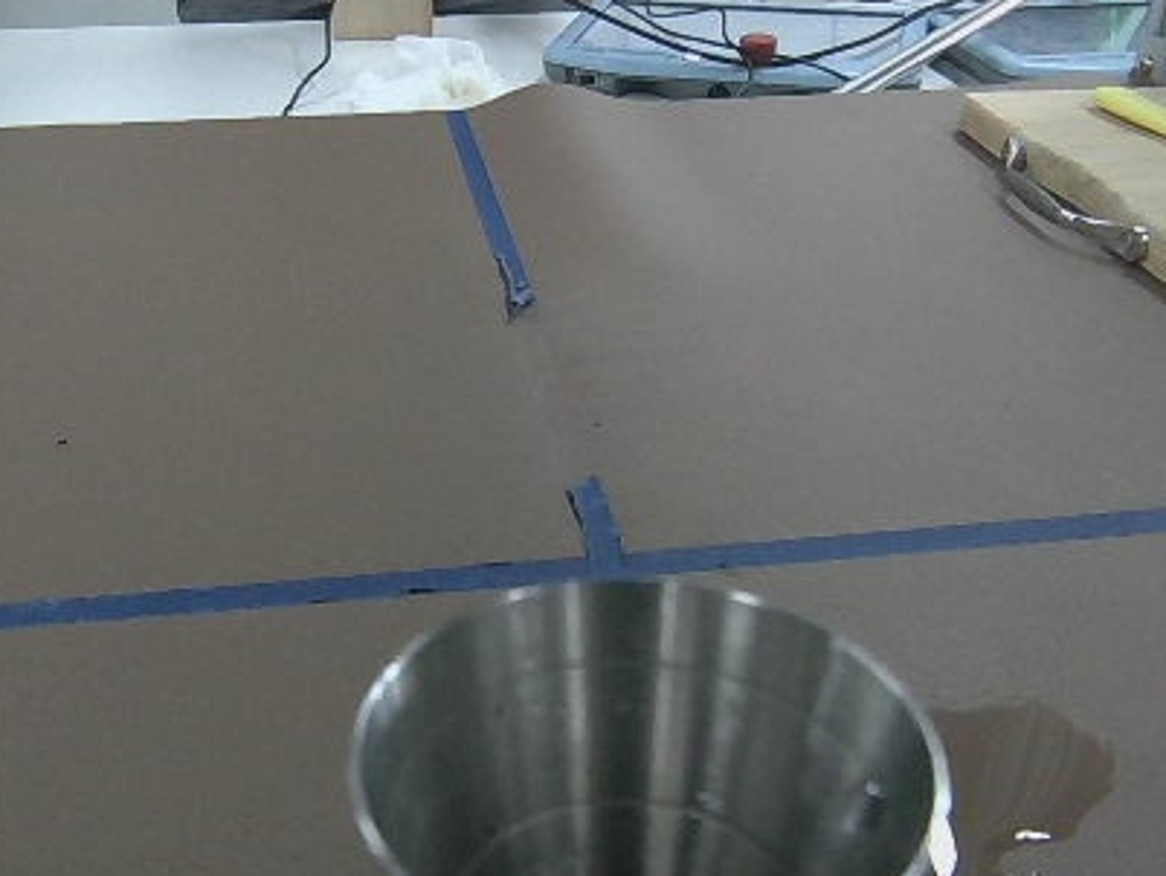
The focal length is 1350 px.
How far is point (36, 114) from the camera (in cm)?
103.6
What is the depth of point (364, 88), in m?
1.023
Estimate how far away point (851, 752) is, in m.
0.135
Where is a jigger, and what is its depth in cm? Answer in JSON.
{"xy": [648, 799], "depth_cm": 15.1}
